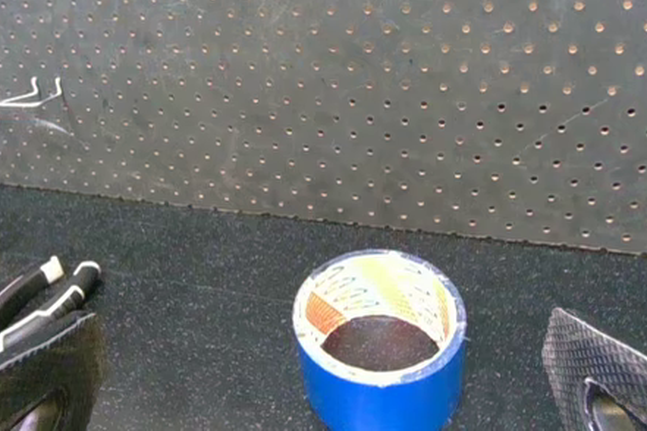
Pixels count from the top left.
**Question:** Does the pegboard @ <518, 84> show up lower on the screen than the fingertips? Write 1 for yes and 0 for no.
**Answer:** 0

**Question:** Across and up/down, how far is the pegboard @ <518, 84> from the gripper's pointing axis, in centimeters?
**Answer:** right by 12.3, down by 2.5

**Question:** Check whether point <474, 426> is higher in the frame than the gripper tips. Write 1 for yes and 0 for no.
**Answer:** 0

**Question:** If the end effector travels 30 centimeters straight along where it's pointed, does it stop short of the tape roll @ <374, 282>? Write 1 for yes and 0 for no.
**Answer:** 0

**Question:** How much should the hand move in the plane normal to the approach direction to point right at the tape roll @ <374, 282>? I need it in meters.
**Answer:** right by 0.027, down by 0.123

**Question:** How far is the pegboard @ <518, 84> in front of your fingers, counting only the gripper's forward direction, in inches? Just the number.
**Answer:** 9.2

